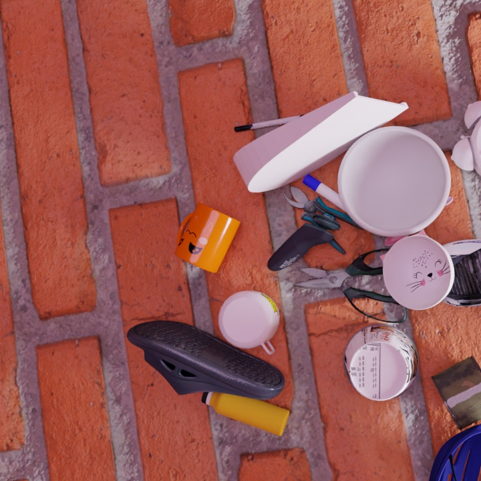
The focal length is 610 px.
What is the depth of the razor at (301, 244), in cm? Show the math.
Opposite edges: (267, 266), (341, 247)
Actual span across the line of sight ≈ 12.7 cm
Span in pixels = √((341 − 267)² + (266 − 247)²) = 76 px
Distance = focal length × actual span / span in pixels = 610 × 12.7 / 76 = 101.9 cm
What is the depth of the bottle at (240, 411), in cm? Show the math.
Opposite edges: (202, 394), (286, 424)
Actual span across the line of sight ≈ 14.8 cm
Span in pixels = √((286 − 202)² + (424 − 394)²) = 89 px
Distance = focal length × actual span / span in pixels = 610 × 14.8 / 89 = 101.4 cm
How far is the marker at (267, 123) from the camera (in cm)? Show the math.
Opposite edges: (233, 128), (299, 117)
Actual span across the line of sight ≈ 11.6 cm
Span in pixels = √((299 − 233)² + (128 − 117)²) = 67 px
Distance = focal length × actual span / span in pixels = 610 × 11.6 / 67 = 105.6 cm
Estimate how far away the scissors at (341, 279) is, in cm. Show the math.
Opposite edges: (299, 269), (407, 316)
Actual span across the line of sight ≈ 19.5 cm
Span in pixels = √((407 − 299)² + (316 − 269)²) = 118 px
Distance = focal length × actual span / span in pixels = 610 × 19.5 / 118 = 100.8 cm
